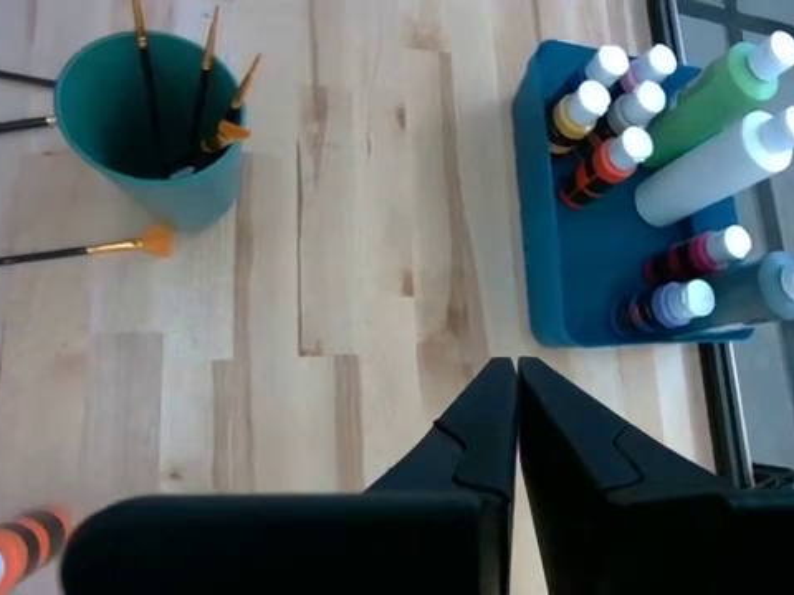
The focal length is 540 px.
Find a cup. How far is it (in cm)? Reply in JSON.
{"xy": [101, 91], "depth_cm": 28.6}
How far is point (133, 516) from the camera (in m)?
0.03
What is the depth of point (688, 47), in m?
1.79
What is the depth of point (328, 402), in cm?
38.8
